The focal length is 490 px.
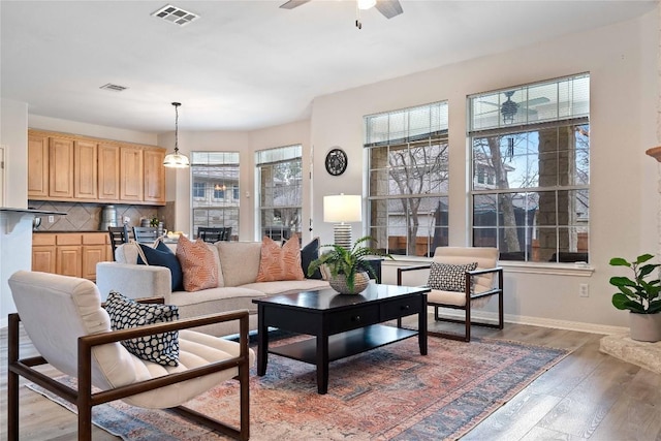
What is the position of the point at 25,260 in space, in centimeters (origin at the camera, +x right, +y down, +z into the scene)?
(-318, 42, 511)

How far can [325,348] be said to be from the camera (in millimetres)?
2914

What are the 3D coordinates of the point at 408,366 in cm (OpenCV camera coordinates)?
(55, 103, 346)

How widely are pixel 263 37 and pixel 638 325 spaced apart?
403 cm

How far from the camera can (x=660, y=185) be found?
4.01 metres

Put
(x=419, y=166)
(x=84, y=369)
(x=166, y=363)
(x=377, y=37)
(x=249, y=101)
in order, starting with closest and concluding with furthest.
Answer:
(x=84, y=369), (x=166, y=363), (x=377, y=37), (x=419, y=166), (x=249, y=101)

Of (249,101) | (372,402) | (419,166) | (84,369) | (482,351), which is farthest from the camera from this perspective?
(249,101)

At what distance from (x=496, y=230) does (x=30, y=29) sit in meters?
4.93

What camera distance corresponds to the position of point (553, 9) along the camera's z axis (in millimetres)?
4137

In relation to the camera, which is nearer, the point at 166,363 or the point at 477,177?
the point at 166,363

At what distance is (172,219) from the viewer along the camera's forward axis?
898 cm

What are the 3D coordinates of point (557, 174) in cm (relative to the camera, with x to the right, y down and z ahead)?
(226, -46, 488)

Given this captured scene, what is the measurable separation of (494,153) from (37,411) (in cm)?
462

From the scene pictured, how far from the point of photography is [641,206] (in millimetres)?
4305

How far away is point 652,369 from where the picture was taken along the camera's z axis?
3346 mm

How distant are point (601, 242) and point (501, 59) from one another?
212cm

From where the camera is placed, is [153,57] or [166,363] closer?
[166,363]

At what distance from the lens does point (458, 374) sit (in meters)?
3.28

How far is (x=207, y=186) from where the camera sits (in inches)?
357

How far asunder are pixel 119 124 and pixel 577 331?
24.8 feet

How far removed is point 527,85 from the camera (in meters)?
5.02

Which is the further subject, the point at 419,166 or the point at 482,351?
the point at 419,166

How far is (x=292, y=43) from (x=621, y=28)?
3.02 meters
